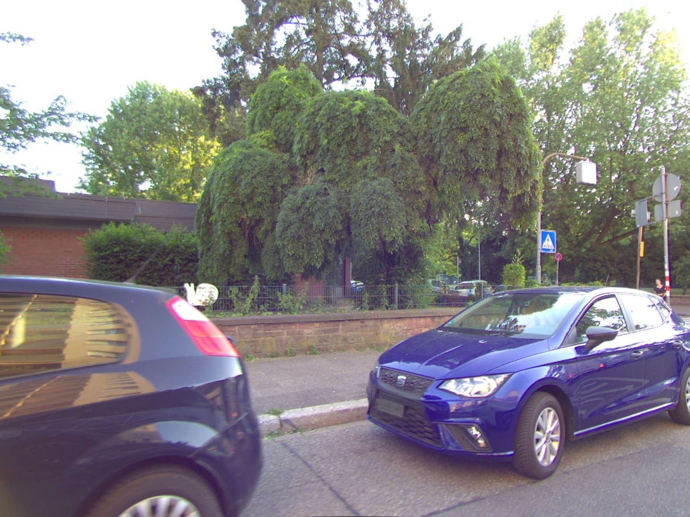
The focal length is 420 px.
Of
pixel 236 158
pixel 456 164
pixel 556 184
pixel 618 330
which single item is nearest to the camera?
pixel 618 330

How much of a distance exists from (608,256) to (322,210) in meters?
25.5

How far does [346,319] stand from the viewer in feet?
25.8

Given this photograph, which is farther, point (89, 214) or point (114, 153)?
point (114, 153)

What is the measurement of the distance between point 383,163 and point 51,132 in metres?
7.42

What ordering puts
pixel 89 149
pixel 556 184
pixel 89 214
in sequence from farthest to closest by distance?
pixel 89 149 → pixel 556 184 → pixel 89 214

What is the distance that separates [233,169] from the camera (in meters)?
9.21

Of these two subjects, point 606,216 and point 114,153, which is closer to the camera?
point 606,216

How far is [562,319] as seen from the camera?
12.0 feet

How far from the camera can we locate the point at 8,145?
902 cm

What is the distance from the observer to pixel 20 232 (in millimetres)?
14275

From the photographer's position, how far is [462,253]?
139 ft

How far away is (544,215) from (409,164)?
2316cm

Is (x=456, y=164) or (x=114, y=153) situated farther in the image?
(x=114, y=153)

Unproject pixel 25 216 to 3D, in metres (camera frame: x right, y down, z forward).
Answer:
(-10.70, -1.33, 14.50)

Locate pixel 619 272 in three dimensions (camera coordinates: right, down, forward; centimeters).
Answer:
(1808, 90, 2755)

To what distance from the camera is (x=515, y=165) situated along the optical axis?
810 centimetres

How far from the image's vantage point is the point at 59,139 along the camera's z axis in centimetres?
1036

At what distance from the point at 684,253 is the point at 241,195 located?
25726 millimetres

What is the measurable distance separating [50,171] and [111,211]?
4596mm

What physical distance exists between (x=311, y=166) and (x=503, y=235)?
113 feet

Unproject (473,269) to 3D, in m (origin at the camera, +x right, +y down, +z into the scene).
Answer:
(12.46, 1.02, 40.84)

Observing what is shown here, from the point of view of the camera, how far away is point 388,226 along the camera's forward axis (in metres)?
7.83
